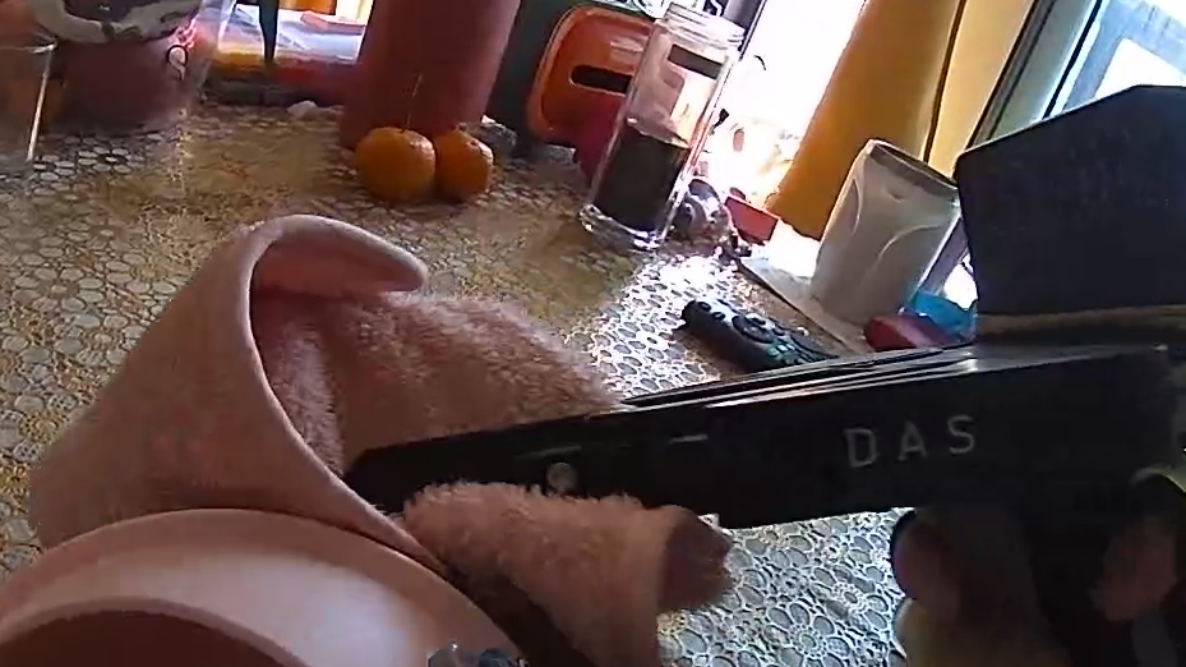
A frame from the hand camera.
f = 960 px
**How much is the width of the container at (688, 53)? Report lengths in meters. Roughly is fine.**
Approximately 0.06 m.

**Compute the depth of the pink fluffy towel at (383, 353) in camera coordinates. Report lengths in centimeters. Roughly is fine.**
Looks like 17 cm.

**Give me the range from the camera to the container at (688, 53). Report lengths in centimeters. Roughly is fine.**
Its depth is about 58 cm.

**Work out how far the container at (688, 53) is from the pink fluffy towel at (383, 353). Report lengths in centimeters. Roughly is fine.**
They're about 50 cm apart.

